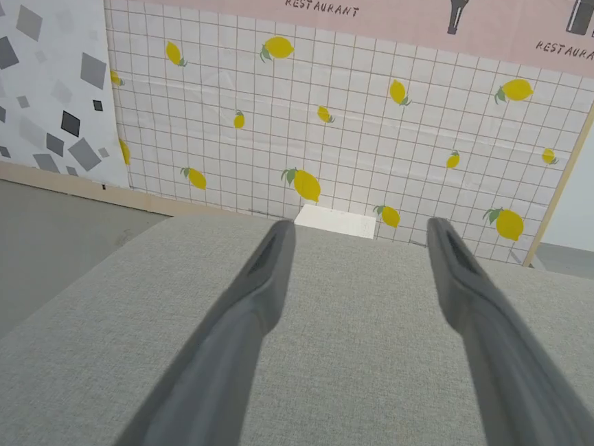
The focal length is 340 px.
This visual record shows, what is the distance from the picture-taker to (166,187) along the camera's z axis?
113.4 cm

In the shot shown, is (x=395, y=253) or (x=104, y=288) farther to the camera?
(x=395, y=253)

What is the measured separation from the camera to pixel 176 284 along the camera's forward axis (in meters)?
0.375

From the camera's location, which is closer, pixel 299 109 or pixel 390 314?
pixel 390 314

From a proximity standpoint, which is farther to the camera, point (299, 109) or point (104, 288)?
point (299, 109)

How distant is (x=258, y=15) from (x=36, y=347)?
2.612 feet

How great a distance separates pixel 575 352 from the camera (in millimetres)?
289

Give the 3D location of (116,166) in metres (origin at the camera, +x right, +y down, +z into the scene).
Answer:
(-0.572, -0.183, 1.144)

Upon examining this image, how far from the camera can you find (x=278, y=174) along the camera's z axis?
99.9 cm

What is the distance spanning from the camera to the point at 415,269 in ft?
1.339

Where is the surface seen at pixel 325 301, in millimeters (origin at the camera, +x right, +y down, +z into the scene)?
(29, 80, 347)

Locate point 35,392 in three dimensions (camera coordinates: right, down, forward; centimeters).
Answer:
(-18.8, 12.2, 26.7)

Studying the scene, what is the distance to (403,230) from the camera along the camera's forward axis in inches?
38.41

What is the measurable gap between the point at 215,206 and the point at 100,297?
76.8 centimetres

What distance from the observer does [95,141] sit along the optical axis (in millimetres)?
1117

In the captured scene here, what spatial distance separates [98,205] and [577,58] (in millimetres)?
1470

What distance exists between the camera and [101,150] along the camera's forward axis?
3.698ft

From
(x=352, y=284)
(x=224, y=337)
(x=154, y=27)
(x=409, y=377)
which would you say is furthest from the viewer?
(x=154, y=27)

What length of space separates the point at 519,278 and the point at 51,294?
1006 mm

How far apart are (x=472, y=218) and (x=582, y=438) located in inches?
38.10

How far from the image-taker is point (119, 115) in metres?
1.046

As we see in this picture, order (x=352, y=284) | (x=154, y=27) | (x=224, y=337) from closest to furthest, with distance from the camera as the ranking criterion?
1. (x=224, y=337)
2. (x=352, y=284)
3. (x=154, y=27)

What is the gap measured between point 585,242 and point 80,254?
1.586 metres
